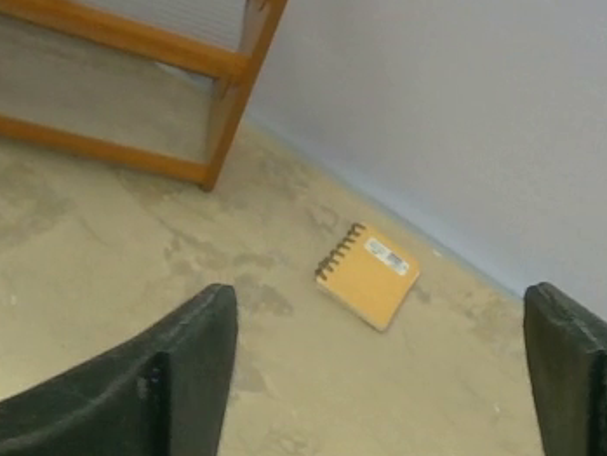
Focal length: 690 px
**Quick one: depth of the spot at pixel <319, 44> (cm)? Return JSON.**
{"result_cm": 72.4}

**What distance is the spot at pixel <602, 171> from the camera at (cm)? Return JSON.**
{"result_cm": 65.0}

**camera distance: the spot at pixel <106, 432> less than the spot at pixel <517, 216>? Return JSON.**
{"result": true}

**The spot at pixel <604, 173>: less than 140 cm from camera? Return JSON.**
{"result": true}

**Along the viewing direction, how far away is the spot at pixel <68, 70> (cm)? Return JSON.**
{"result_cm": 72.7}

**Looking at this photo, what's the depth of the spot at pixel <239, 199> (cm)? Return JSON.**
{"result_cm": 69.9}

**So how far is the spot at pixel <68, 70> from the spot at pixel <319, 44> (cm)? Return JSON.**
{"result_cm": 25.7}

